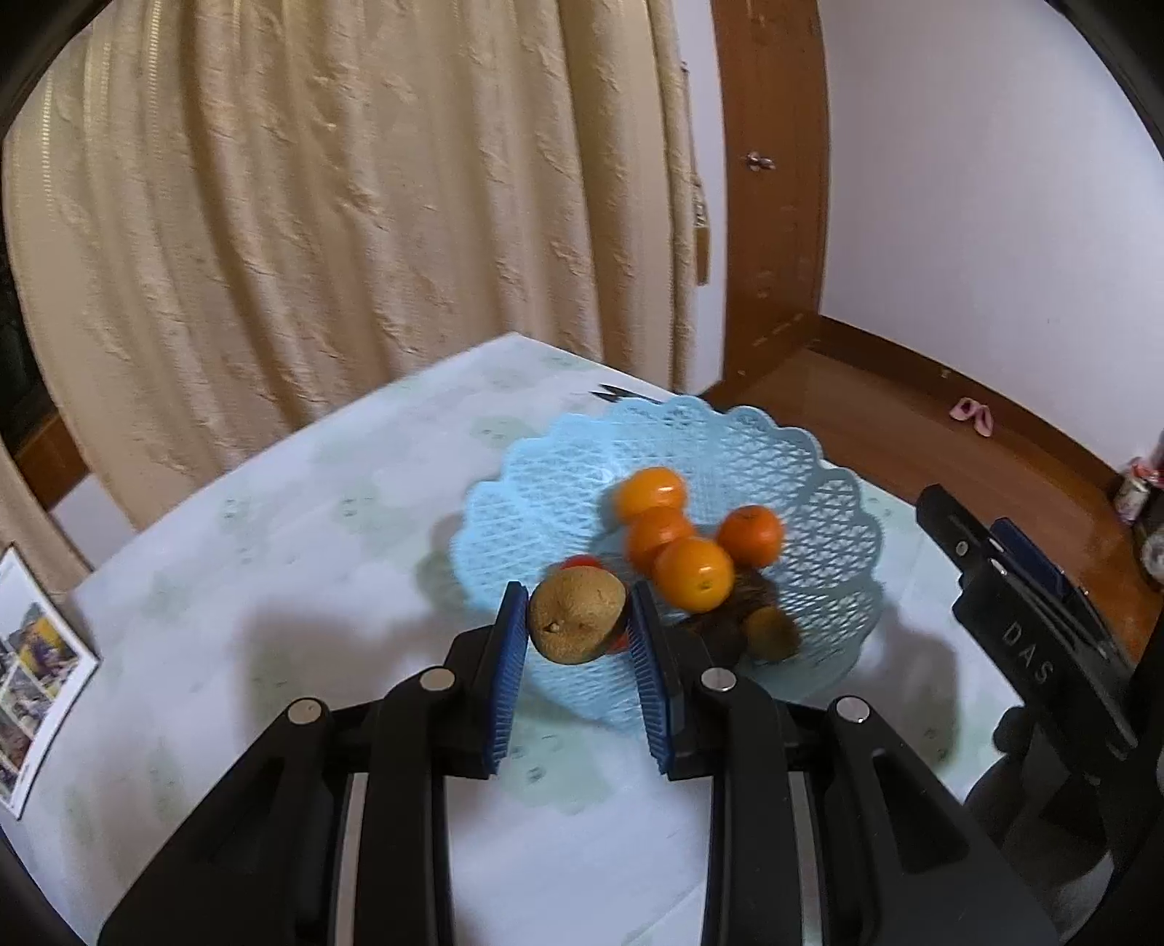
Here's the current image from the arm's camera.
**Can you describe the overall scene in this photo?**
A black gripper holds a brown, round fruit over a pale tabletop, in front of a light blue lattice basket with orange fruit in it. Behind the table are beige curtains, a brown door and a white wall above a brown floor.

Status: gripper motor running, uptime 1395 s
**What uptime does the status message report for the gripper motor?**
1395 s

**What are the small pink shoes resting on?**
The small pink shoes are on the brown floor, near the white wall.

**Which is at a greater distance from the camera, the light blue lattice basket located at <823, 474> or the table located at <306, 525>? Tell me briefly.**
The table, I'd say.

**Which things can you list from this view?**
In view are a black gripper, a brown fruit, a blue basket with orange fruit, a table, beige curtains, a brown door, small pink shoes and a sheet with printed pictures.

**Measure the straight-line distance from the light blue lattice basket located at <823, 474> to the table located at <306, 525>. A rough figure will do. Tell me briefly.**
37 centimeters or so.

